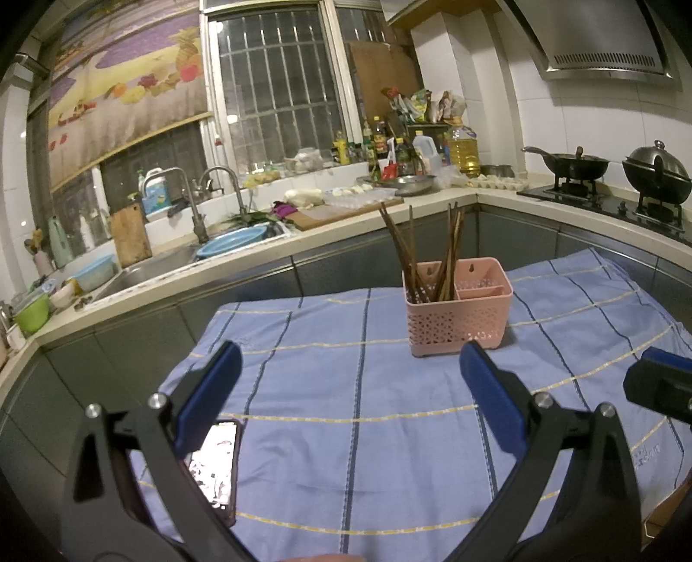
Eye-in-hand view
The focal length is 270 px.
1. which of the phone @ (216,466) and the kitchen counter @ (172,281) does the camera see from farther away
The kitchen counter.
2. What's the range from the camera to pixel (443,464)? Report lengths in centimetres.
About 23.1 centimetres.
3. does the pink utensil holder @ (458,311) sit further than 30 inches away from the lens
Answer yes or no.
No.
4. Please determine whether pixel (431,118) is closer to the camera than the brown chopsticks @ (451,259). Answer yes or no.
No.
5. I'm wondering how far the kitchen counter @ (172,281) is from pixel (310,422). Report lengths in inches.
About 22.3 inches.
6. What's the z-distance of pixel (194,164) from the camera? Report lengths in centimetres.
About 104.3 centimetres.
